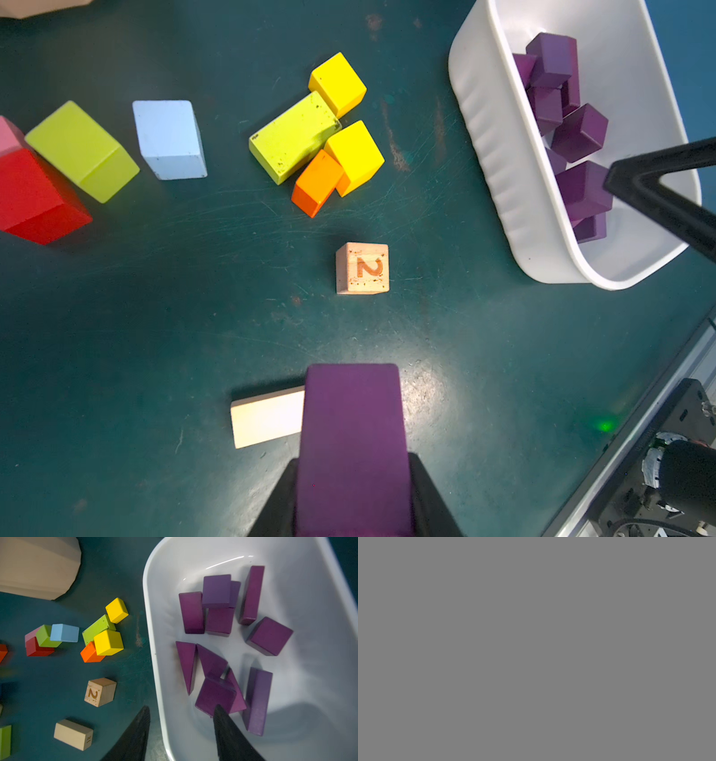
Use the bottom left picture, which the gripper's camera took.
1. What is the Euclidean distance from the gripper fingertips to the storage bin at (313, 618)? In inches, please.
5.8
